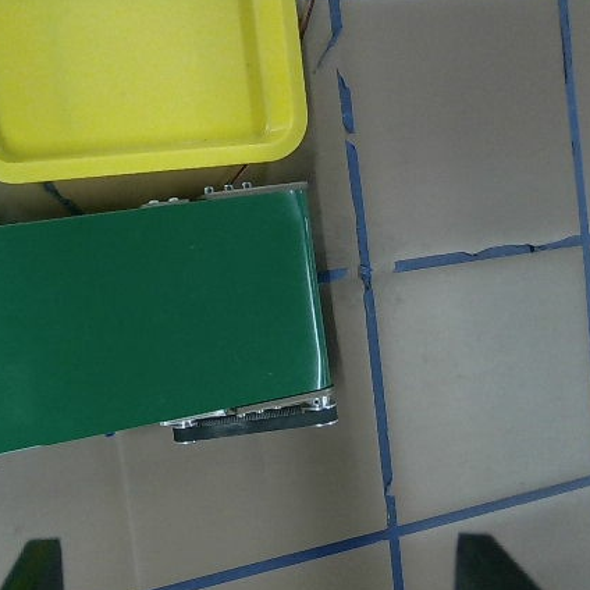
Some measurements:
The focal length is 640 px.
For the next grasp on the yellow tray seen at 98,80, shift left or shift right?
It's left for the yellow tray seen at 98,80.
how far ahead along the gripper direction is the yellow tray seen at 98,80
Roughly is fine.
The yellow tray seen at 98,80: 36 centimetres.
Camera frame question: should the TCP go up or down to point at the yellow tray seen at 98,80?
Up, in the camera frame.
